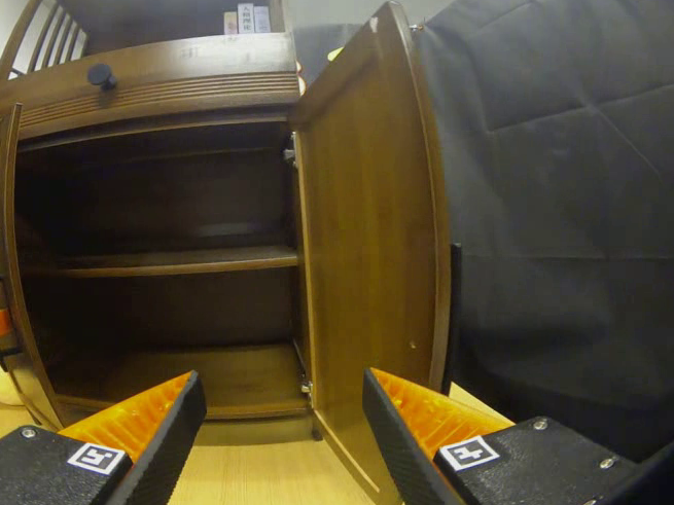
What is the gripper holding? Nothing, it's empty
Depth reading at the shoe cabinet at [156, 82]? 348 mm
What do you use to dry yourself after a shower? A towel
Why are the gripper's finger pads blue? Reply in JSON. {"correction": "The finger pads are orange, not blue."}
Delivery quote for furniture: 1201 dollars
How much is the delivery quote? 1201 dollars
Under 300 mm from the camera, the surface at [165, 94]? no
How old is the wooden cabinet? The photo doesn't show how old the cabinet is.
